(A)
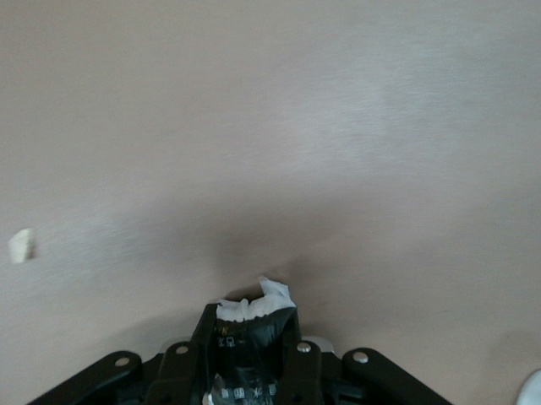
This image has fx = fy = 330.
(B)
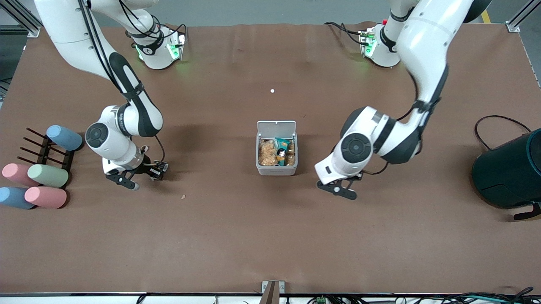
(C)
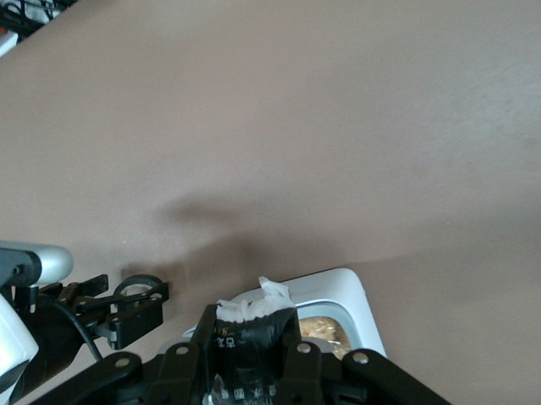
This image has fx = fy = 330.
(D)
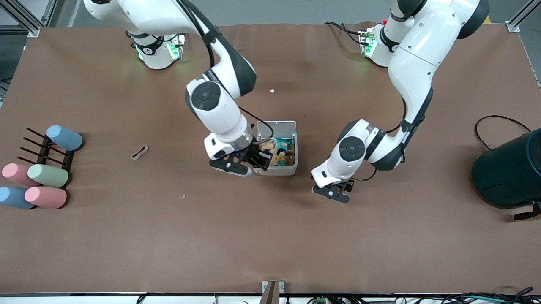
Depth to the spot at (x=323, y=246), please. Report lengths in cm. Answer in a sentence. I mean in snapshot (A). The spot at (x=323, y=246) sits about 15.1cm away.
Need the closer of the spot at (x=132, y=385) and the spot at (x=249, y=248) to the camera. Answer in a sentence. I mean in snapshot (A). I'd say the spot at (x=132, y=385).
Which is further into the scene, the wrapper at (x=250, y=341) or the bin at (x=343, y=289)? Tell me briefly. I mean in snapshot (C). The bin.
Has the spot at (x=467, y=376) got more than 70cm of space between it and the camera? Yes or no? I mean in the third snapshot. No.
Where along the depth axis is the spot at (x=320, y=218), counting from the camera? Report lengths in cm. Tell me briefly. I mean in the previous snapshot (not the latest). 33.3cm from the camera.
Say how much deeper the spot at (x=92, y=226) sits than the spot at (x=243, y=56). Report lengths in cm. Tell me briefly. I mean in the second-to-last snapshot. 7.9cm, approximately.
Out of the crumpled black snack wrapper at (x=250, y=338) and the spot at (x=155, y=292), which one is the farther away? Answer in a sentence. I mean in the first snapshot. That's the spot at (x=155, y=292).
